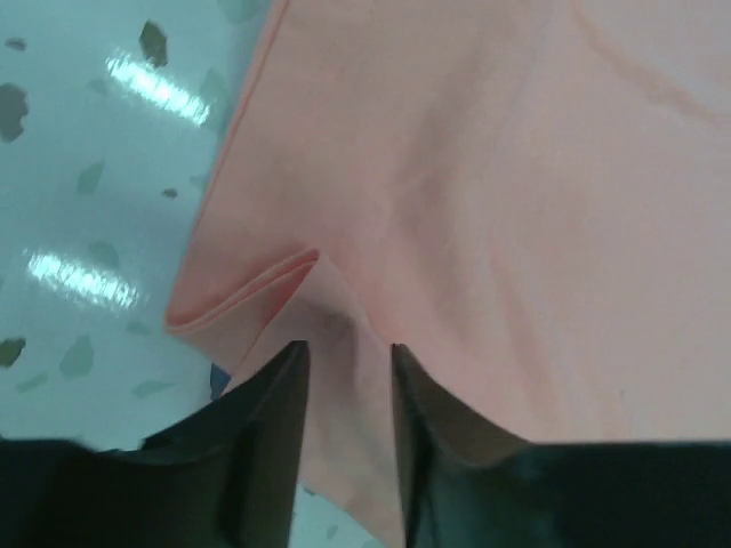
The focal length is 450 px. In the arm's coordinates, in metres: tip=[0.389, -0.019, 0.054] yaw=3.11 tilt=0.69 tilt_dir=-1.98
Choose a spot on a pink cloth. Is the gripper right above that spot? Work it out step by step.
Pink cloth: pixel (481, 183)
Going straight down, the gripper lands at: (327, 321)
Offset right in the picture ≈ 0.071 m
Offset up in the picture ≈ 0.055 m
Picture right, in the arm's axes = (cos(yaw), sin(yaw)) = (cos(3.11), sin(3.11)) = (-1.000, 0.032)
Picture up, in the arm's axes = (-sin(yaw), cos(yaw)) = (-0.032, -1.000)
Move = offset right * picture right + offset up * picture up = 0.071 * (-1.000, 0.032) + 0.055 * (-0.032, -1.000) = (-0.073, -0.053) m
Target = tip + move = (0.389, -0.019) + (-0.073, -0.053) = (0.316, -0.072) m
Length of the move = sqrt((-0.073)^2 + (-0.053)^2) = 0.090 m
Lined up (within 0.02 m)? 0.090 >= 0.02, so no
